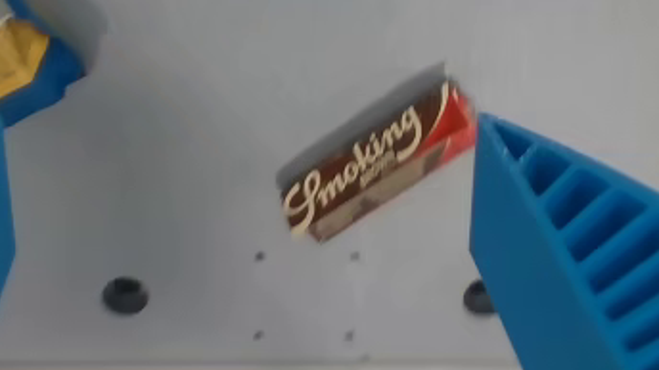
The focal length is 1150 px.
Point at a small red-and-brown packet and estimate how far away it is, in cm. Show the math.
Position in the image: (431, 131)
Endpoints: (290, 225), (470, 104)
Apparent span = √((470 − 290)² + (225 − 104)²) = 217 px
Physical span ≈ 7.6 cm
Depth = focal length × physical span ÷ apparent span = 1150 × 7.6 ÷ 217 = 40.3 cm
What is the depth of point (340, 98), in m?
0.42
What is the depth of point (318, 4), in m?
0.40
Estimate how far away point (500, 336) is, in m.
0.46
